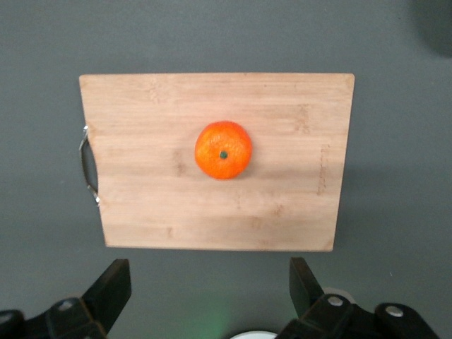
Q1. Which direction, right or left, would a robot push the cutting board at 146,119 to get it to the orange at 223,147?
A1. right

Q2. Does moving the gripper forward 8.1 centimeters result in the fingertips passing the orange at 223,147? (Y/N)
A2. N.

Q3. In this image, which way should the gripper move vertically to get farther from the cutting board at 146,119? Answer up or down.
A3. down

